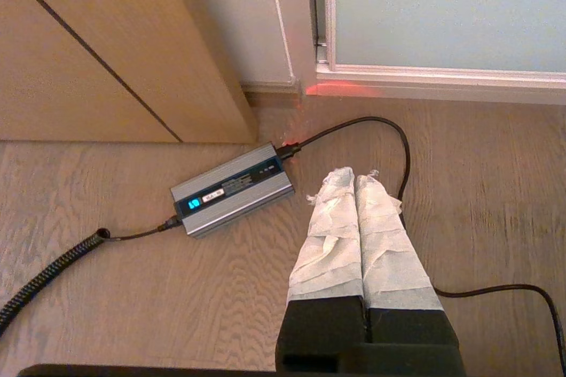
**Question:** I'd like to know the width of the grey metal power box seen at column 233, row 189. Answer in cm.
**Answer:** ~11.0 cm.

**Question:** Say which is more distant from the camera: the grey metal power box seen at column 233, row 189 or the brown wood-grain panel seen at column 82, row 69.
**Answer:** The grey metal power box.

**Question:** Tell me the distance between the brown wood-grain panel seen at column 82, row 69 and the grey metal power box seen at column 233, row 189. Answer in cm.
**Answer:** ~30.6 cm.

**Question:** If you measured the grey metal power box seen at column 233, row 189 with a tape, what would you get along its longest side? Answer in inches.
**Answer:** ~9.0 in.

